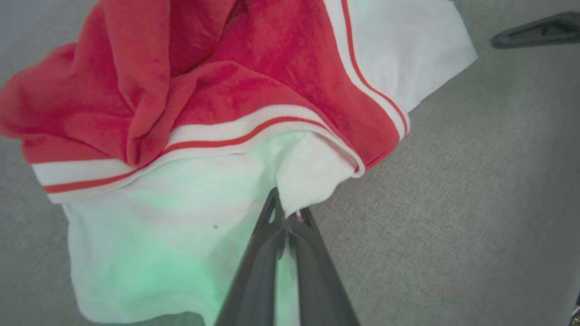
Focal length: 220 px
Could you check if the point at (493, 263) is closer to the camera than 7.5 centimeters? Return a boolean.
false

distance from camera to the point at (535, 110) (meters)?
about 0.174 meters

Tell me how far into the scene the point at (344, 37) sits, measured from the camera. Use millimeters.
about 146 millimeters

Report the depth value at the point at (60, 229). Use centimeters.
about 11.3 centimeters

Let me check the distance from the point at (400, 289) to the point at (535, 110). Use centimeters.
about 18.8 centimeters

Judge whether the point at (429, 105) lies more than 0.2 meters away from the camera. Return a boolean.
false

